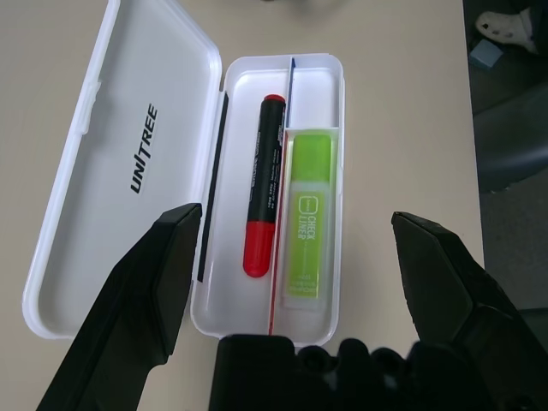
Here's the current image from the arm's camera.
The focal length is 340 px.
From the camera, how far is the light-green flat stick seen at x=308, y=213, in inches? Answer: 8.1in.
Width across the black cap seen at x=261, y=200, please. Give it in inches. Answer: 0.7in.
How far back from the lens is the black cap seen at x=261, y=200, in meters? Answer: 0.212m.
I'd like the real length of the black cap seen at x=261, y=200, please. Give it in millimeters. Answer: 124mm.
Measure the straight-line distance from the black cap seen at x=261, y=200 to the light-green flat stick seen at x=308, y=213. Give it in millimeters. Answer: 31mm.
